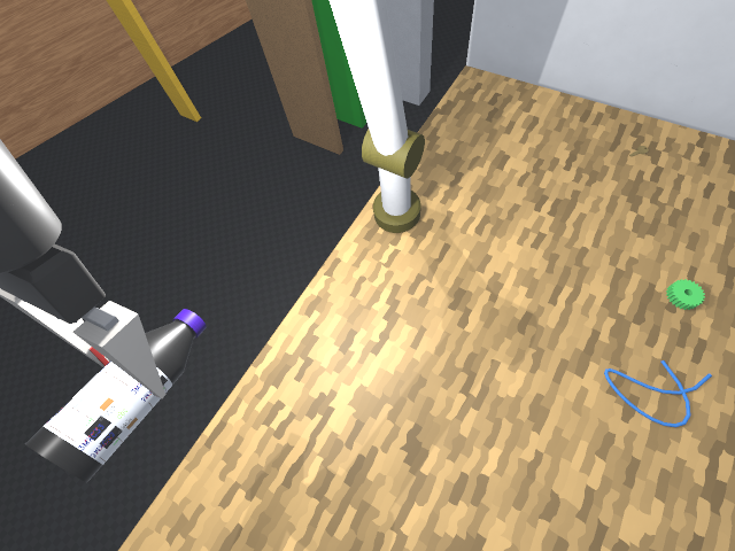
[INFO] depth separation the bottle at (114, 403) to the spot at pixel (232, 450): 305 mm
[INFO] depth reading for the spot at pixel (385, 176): 662 mm
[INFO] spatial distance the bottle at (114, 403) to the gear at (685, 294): 805 mm
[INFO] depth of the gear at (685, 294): 647 mm
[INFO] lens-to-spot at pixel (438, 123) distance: 900 mm
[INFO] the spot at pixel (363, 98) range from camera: 499 mm
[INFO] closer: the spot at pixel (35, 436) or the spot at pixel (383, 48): the spot at pixel (35, 436)
